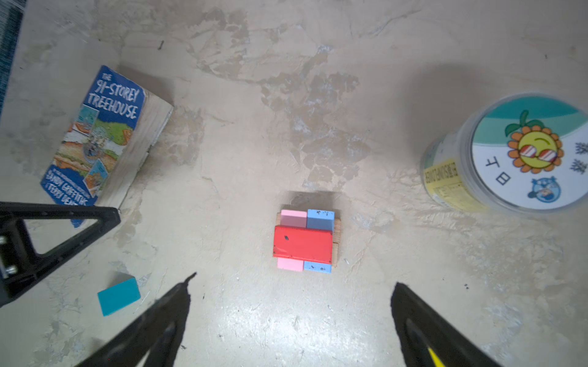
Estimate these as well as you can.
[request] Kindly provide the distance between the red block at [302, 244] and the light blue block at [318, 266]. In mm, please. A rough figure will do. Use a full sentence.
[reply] The distance from the red block at [302, 244] to the light blue block at [318, 266] is 31 millimeters.
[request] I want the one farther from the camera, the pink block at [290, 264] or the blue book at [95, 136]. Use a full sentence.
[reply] For the pink block at [290, 264] versus the blue book at [95, 136], the deeper object is the blue book.
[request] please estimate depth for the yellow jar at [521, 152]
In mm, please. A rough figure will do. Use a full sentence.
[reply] The image puts the yellow jar at [521, 152] at a depth of 145 millimeters.
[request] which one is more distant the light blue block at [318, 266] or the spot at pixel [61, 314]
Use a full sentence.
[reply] Of the two, the light blue block at [318, 266] and the spot at pixel [61, 314], the farther is the spot at pixel [61, 314].
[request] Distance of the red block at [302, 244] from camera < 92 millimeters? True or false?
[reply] false
